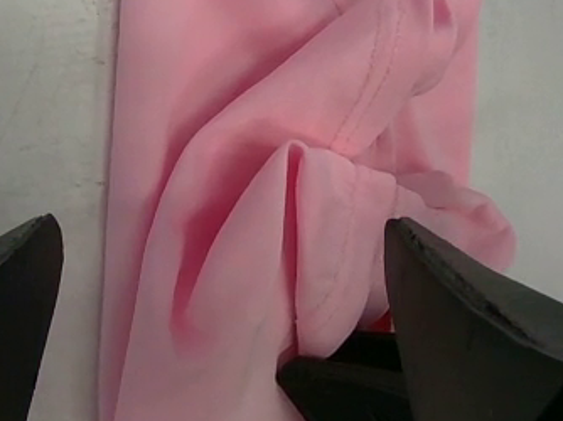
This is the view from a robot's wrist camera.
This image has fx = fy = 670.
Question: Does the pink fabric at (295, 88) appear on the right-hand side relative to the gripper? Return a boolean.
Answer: True

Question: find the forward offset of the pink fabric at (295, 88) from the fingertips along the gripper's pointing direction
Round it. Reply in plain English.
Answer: Along where the gripper points, the separation between its tips and the pink fabric at (295, 88) is 8 centimetres.

